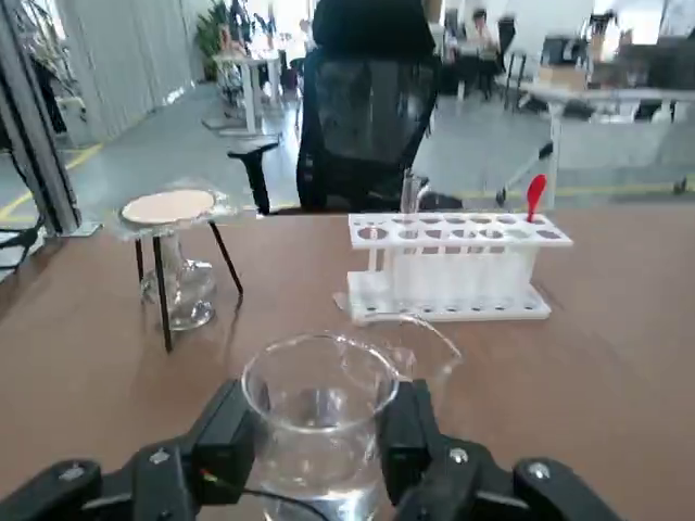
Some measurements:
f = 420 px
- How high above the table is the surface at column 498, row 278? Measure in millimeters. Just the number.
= 40
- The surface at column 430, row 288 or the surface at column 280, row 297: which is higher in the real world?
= surface at column 430, row 288
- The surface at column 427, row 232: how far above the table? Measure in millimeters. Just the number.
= 96
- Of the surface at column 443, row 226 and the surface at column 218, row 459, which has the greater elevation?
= surface at column 218, row 459
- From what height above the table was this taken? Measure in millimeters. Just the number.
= 286
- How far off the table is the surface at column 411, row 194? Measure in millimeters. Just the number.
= 132
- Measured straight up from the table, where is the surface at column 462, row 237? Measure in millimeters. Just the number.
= 97
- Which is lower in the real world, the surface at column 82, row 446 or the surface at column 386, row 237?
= surface at column 82, row 446
